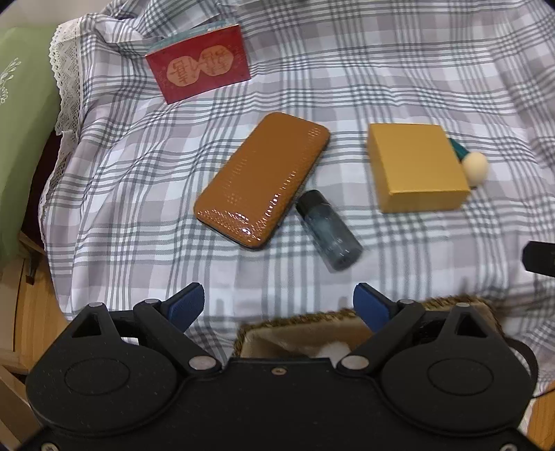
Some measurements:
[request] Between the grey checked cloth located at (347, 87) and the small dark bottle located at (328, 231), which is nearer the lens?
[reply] The small dark bottle, by the look of it.
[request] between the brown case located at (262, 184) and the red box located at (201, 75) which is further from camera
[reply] My answer is the red box.
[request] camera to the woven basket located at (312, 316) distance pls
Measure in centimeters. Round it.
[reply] Estimated at 19 centimeters.
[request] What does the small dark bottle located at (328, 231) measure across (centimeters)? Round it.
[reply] Best guess: 3 centimeters.
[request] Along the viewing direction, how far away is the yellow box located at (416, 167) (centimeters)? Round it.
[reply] It's roughly 20 centimeters from the lens.
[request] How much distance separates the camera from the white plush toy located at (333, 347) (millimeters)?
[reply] Around 186 millimeters.
